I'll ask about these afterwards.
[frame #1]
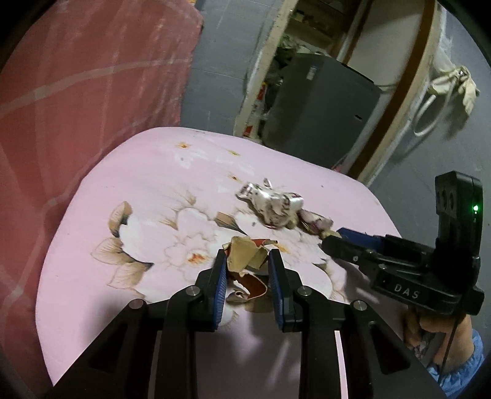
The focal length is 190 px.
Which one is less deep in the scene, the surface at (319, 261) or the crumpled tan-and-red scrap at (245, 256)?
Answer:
crumpled tan-and-red scrap at (245, 256)
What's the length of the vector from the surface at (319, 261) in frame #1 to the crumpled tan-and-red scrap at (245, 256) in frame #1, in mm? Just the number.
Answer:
81
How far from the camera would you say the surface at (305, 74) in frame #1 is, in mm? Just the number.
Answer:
910
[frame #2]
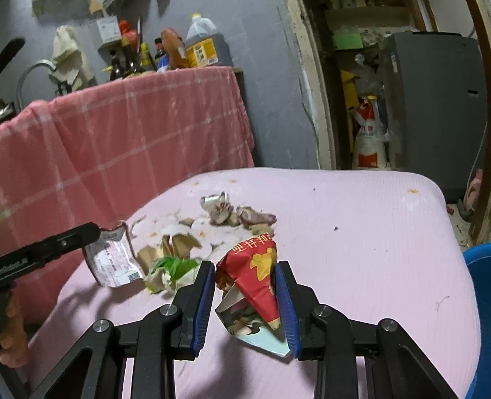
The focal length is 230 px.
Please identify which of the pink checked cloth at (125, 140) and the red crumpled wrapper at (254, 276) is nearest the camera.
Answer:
red crumpled wrapper
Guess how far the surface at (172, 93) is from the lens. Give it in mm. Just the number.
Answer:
446
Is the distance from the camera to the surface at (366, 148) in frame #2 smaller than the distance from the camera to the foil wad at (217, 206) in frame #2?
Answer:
nope
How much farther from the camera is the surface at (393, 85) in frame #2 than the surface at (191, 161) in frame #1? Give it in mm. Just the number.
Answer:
692
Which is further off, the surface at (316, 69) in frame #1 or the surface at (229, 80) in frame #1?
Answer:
surface at (316, 69) in frame #1
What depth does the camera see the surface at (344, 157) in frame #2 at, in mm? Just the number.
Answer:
1489
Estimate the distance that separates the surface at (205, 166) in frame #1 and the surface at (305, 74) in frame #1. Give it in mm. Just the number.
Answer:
1120
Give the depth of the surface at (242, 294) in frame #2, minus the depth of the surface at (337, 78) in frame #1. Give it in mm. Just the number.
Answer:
-683
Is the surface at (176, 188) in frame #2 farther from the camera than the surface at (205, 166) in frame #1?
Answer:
yep
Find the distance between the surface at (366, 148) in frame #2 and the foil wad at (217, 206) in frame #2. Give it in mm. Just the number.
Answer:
1489
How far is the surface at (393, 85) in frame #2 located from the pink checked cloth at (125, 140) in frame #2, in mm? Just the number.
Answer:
1225
